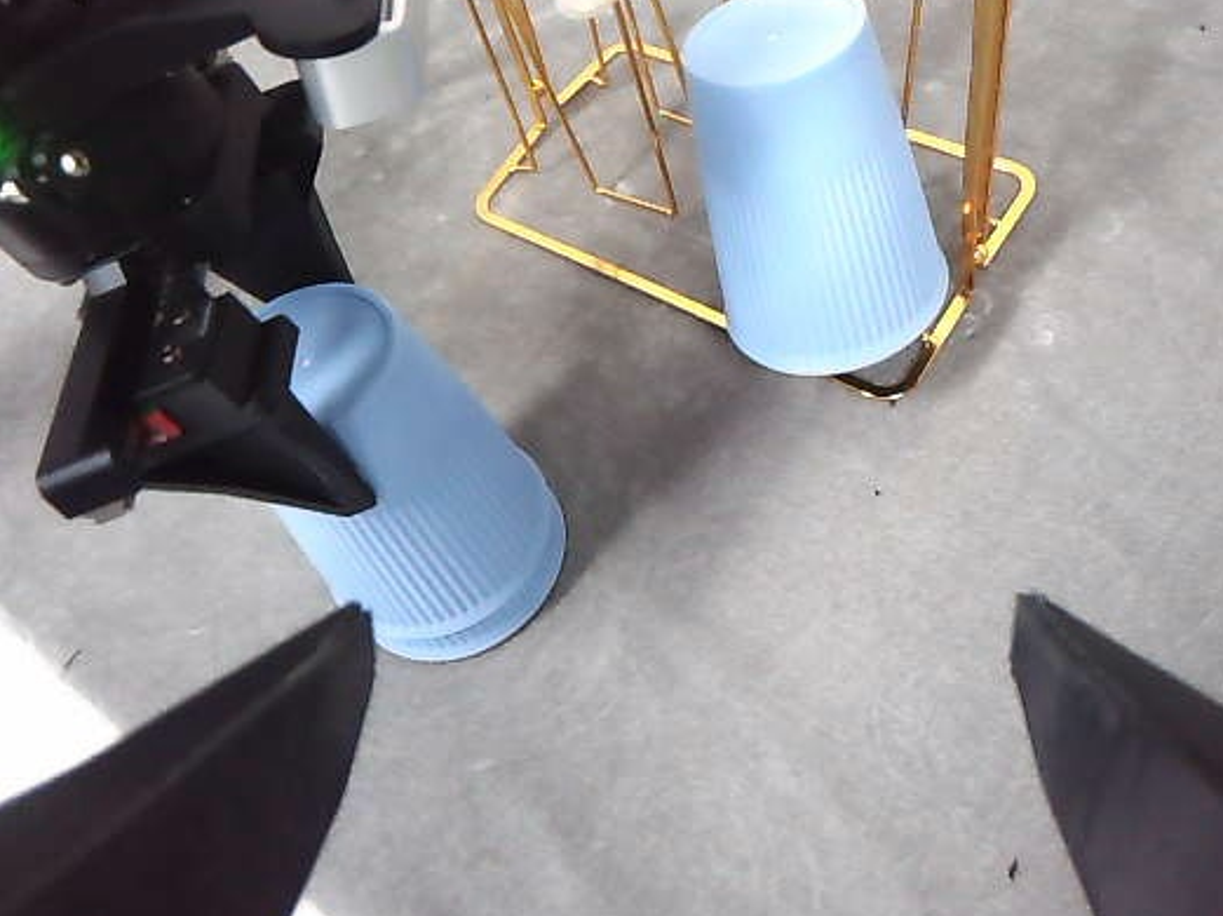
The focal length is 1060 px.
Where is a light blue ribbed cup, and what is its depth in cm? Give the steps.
Pixel: (832, 266)
Edges: (704, 198), (911, 158)
Size in pixels = sqrt((911 - 704)^2 + (198 - 158)^2) = 211 px
Physical size: about 6.6 cm
Distance from the camera = focal length * physical size / size in pixels = 1060 * 6.6 / 211 = 33.2 cm
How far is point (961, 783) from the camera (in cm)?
32.8
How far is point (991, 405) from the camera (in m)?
0.40
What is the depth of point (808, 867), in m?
0.32
